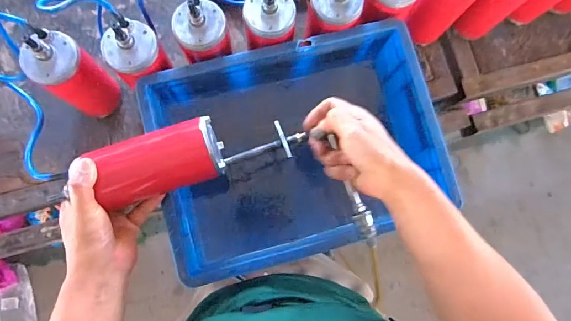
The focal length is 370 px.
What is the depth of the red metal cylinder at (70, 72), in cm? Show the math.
Endpoints: (24, 41), (120, 104)
True span ≈ 17.5 cm
Apparent span = √((120 − 24)² + (104 − 41)²) = 115 px
Distance = focal length × true span ÷ apparent span = 370 × 17.5 ÷ 115 = 56.3 cm
